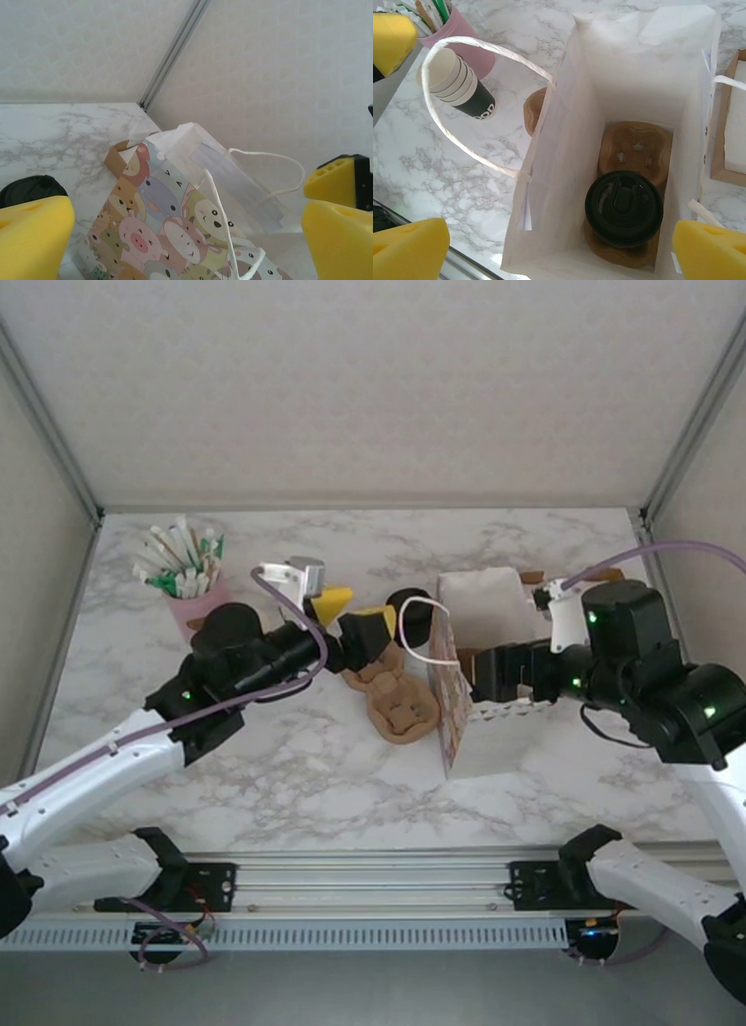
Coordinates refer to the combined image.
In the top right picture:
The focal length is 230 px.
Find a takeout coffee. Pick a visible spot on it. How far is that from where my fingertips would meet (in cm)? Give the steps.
Where the fingertips would meet: pixel (561, 230), depth ≈ 9.3 cm
Takeout coffee: pixel (623, 208), depth ≈ 25.3 cm
Forward = object depth − fingertip depth = 25.3 − 9.3 = 16.0 cm
Right of the fingertips ≈ 7.1 cm
Down from the fingertips ≈ 3.7 cm
Total distance = √(forward² + right² + down²) = √(16.0² + 7.1² + 3.7²) = 17.9 cm
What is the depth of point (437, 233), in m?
0.09
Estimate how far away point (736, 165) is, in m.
0.34
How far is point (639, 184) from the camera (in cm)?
26.1
